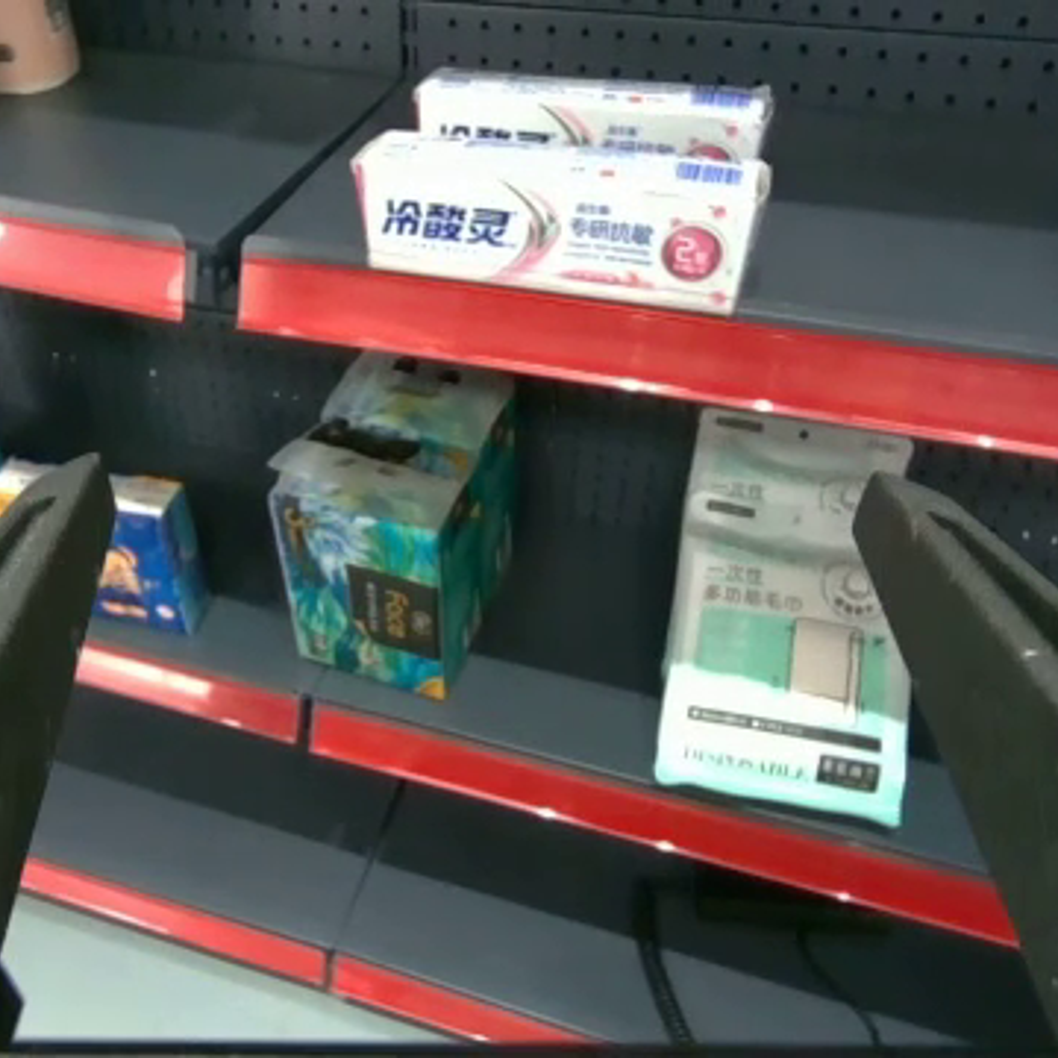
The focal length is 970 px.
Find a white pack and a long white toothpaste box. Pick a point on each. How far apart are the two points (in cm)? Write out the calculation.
White pack: at (618, 116), depth ≈ 51.9 cm
Long white toothpaste box: at (612, 224), depth ≈ 45.5 cm
Difference in the image plane ≈ 8.2 cm
Depth difference = 51.9 − 45.5 = 6.4 cm
Total distance = √(difference in the image plane² + depth difference²) = √(8.2² + 6.4²) = 10.4 cm
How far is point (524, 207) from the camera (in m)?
0.463
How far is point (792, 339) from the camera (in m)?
0.454
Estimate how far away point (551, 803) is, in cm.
73.0
